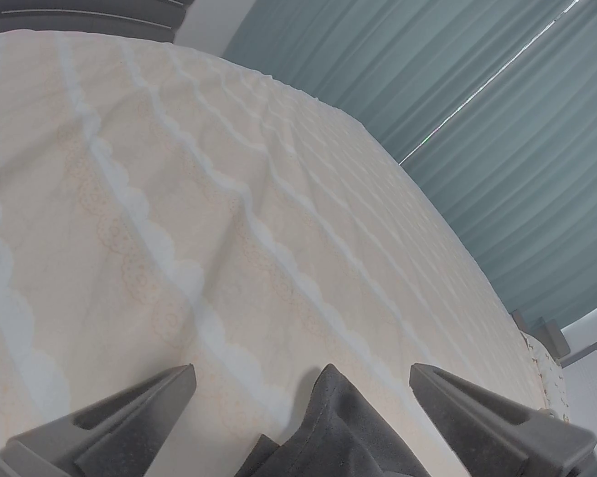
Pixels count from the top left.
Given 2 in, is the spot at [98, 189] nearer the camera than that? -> no
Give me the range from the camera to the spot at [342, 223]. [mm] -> 264 mm
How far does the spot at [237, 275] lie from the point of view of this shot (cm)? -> 13.8 cm
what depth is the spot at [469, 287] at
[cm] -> 53.3 cm
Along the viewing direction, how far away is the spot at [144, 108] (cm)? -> 17.8 cm
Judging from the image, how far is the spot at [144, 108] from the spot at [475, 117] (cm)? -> 154.5 cm
